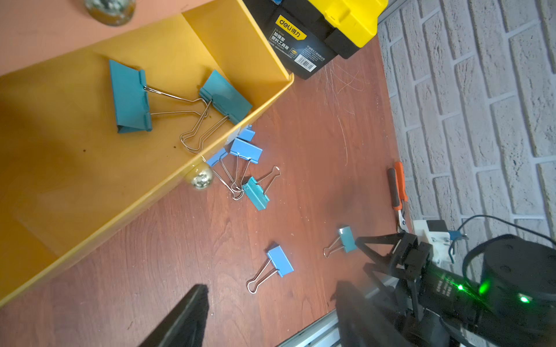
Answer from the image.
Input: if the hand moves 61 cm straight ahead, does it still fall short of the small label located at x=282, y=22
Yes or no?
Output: no
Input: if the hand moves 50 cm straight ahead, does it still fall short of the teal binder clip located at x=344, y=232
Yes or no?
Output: no
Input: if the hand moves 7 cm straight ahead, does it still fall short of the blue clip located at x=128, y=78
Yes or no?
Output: yes
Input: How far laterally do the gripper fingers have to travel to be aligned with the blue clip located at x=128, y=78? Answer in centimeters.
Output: The left/right displacement of the blue clip located at x=128, y=78 relative to the tool tip is 12.4 cm left.
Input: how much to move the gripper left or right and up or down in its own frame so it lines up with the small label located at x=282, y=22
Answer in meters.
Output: The sideways and vertical offset from the gripper's axis to the small label located at x=282, y=22 is 0.014 m right and 0.155 m up.
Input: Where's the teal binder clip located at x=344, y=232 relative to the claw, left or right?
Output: For alignment with the teal binder clip located at x=344, y=232, the direction of travel is right.
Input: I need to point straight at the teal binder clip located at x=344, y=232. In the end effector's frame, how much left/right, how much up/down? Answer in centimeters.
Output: The alignment correction needed for the teal binder clip located at x=344, y=232 in gripper coordinates is 15.7 cm right and 20.8 cm down.
